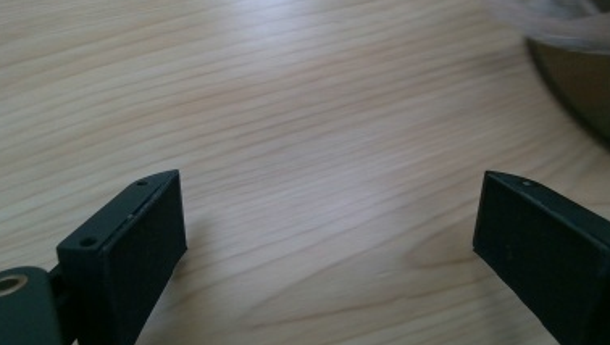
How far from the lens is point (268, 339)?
95 millimetres

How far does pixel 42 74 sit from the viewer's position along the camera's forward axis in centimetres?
13.4

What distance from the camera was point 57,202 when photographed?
11.0 cm

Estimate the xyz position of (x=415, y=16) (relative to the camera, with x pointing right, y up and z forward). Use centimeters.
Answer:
(4.9, 6.9, 15.4)

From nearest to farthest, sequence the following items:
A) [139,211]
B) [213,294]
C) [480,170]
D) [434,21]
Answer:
1. [139,211]
2. [213,294]
3. [480,170]
4. [434,21]

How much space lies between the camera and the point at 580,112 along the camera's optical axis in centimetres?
13.3

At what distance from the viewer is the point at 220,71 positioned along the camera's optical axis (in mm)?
137

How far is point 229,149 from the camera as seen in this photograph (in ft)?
0.397

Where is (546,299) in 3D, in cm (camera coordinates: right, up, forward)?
(4.9, -2.6, 7.1)

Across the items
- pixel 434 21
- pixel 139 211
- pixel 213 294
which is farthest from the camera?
pixel 434 21

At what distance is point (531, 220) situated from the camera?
0.241 ft

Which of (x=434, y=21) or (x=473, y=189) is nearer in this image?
(x=473, y=189)

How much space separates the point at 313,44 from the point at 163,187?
9.4 cm

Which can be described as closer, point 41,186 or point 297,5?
point 41,186

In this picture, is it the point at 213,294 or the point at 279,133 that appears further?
the point at 279,133

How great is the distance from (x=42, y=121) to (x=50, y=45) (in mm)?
39

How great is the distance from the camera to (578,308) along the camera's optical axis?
6.5 centimetres

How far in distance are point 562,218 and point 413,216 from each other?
48mm

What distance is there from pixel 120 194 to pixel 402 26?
5.18 inches

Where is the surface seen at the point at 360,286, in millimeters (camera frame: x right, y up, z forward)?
(16, -33, 102)

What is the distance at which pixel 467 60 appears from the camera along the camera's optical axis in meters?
0.144
